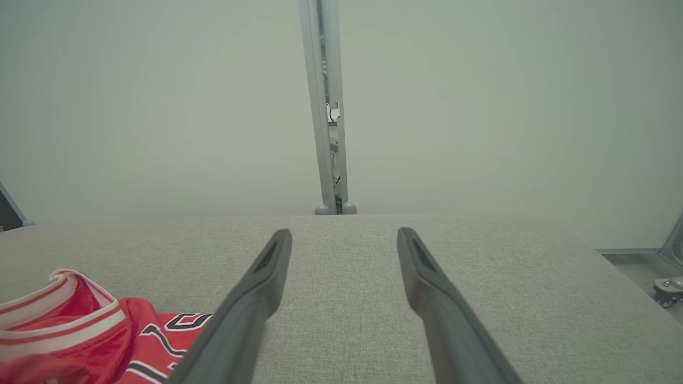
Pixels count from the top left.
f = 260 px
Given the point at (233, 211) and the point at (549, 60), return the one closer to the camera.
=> point at (549, 60)
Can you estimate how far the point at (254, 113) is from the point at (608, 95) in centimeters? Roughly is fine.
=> 79
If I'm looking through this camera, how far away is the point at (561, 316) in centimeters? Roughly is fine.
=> 24
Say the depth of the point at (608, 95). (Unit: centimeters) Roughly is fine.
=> 54
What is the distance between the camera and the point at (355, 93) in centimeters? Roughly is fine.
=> 60
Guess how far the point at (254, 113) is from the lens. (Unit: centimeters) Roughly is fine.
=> 62
